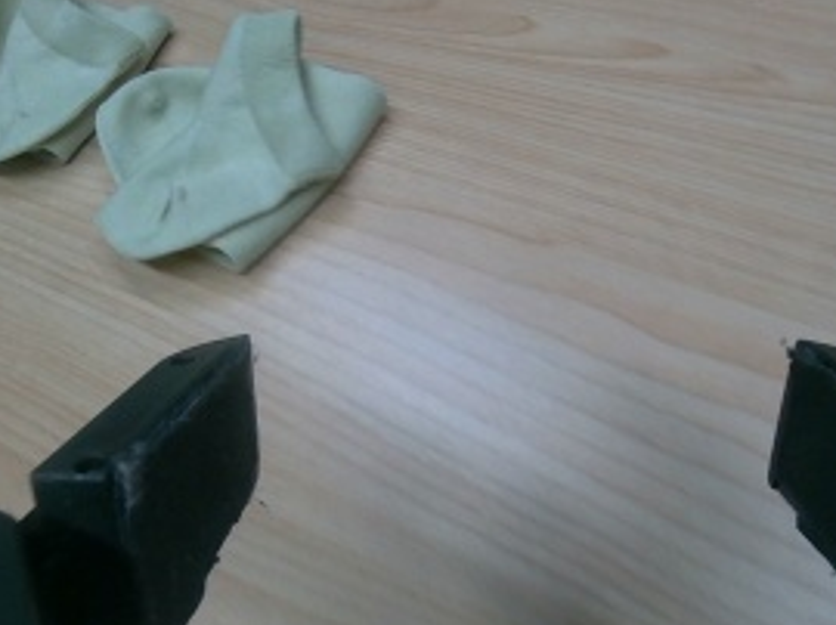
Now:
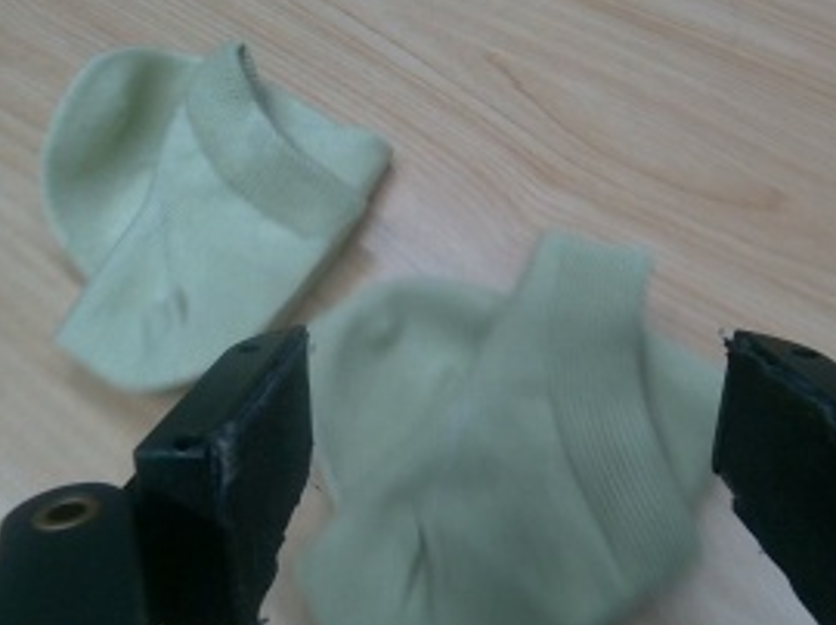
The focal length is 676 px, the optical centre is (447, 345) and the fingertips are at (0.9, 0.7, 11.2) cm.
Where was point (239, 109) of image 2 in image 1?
[55, 3]
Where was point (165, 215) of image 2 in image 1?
[12, 76]
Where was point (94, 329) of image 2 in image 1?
out of view
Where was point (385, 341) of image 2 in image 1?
[156, 110]
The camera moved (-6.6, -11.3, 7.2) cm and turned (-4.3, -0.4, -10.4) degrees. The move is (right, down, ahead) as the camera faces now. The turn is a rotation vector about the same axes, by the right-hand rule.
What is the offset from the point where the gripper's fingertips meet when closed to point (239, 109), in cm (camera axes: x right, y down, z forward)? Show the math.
Match in image 1: (55, 3)
Lens distortion: small
Corrected for the turn = (55, 3) rotated by (4.3, 0.4, 10.4) degrees = (119, -131)
Disparity in y = -131 - 109 = -240 px
Pixels from centre = -131 - 345 = -476 px
Depth = (focal length * move down - pixels from centre * move ahead) / disparity = (676 * (-11.3) - (-476) * 7.2) / (-240) = (-7638.8 - (-3427.2)) / (-240) = -4211.6 / (-240) = 17.5 cm
Right of the camera = (x - centre x) * depth / focal length = (239 - 447) * 17.5 / 676 = -5.4 cm
Down from the camera = (y - centre y) * depth / focal length = (109 - 345) * 17.5 / 676 = -6.1 cm
Offset = (right, down, depth) - fingertips = (-5.4, -6.1, 17.5) - (0.9, 0.7, 11.2) = (-6.3, -6.8, 6.3) cm
Would the fingertips close on that exact spot? no
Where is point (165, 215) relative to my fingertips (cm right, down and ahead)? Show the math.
Match in image 1: (12, 76)
Lens distortion: small
Corrected for the turn = (12, 76) rotated by (4.3, 0.4, 10.4) degrees = (64, -61)
Disparity in y = -61 - 215 = -276 px
Pixels from centre = -61 - 345 = -406 px
Depth = (focal length * move down - pixels from centre * move ahead) / disparity = (676 * (-11.3) - (-406) * 7.2) / (-276) = (-7638.8 - (-2923.2)) / (-276) = -4715.6 / (-276) = 17.1 cm
Right of the camera = (x - centre x) * depth / focal length = (165 - 447) * 17.1 / 676 = -7.1 cm
Down from the camera = (y - centre y) * depth / focal length = (215 - 345) * 17.1 / 676 = -3.3 cm
Offset = (right, down, depth) - fingertips = (-7.1, -3.3, 17.1) - (0.9, 0.7, 11.2) = (-8.0, -4.0, 5.9) cm
Would the fingertips close on that exact spot? no
